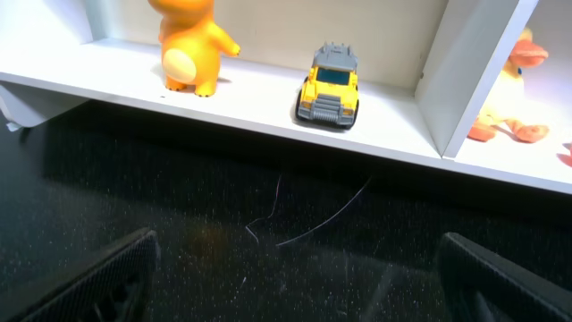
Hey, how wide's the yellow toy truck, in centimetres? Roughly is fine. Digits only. 5
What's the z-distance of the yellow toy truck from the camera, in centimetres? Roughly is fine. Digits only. 28
